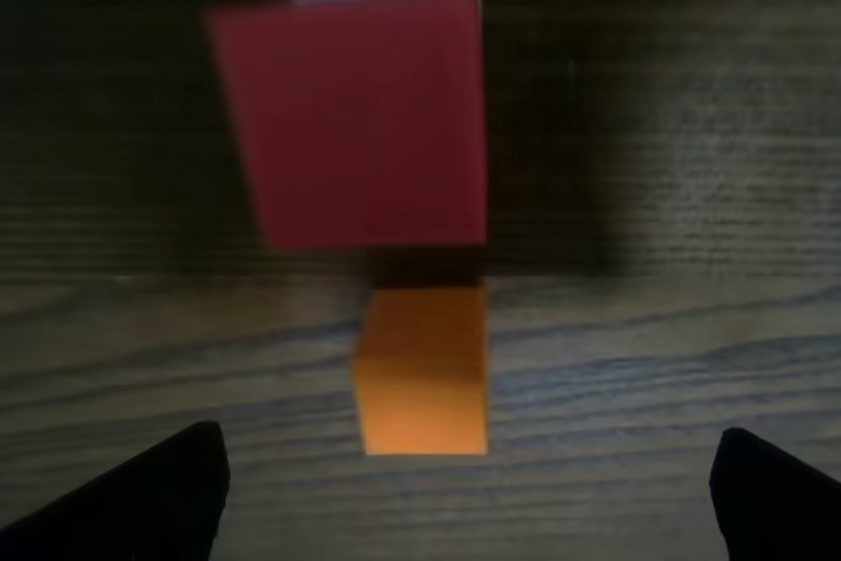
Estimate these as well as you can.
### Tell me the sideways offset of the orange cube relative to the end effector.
left: 9mm

